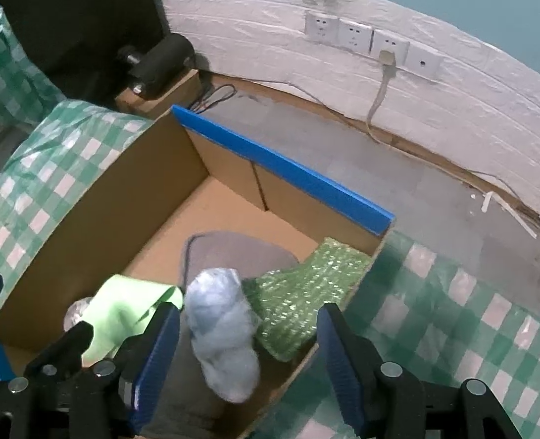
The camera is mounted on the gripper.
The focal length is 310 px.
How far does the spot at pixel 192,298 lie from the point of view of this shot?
I'd say 7.5 inches.

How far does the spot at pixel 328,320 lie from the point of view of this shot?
I'd say 4.1 inches.

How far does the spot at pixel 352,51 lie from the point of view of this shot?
I'd say 25.7 inches.

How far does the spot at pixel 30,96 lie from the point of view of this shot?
I'd say 17.2 inches.

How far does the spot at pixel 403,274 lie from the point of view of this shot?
I'd say 11.0 inches.

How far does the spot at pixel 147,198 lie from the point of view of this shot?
I'd say 11.7 inches.

